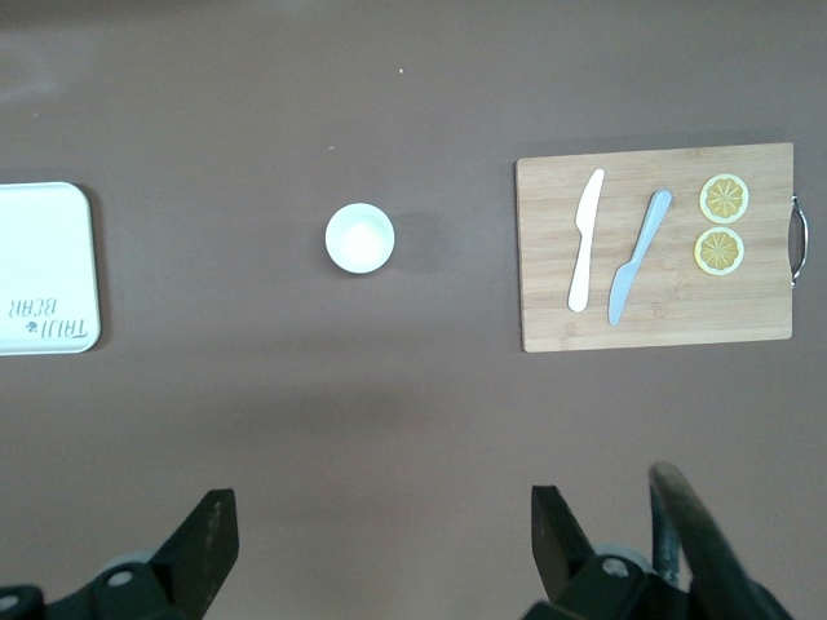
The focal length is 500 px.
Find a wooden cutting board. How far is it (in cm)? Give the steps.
Pixel: (653, 247)
Edge pixels: (516, 255), (789, 241)
Size in the image = √((789 − 516)² + (255 − 241)²) = 273 px
True size ≈ 33.3 cm
Distance = focal length × true size ÷ size in the image = 500 × 33.3 ÷ 273 = 61.0 cm
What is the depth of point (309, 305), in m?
0.643
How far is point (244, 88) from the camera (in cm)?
62.4
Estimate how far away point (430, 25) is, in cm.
60.9
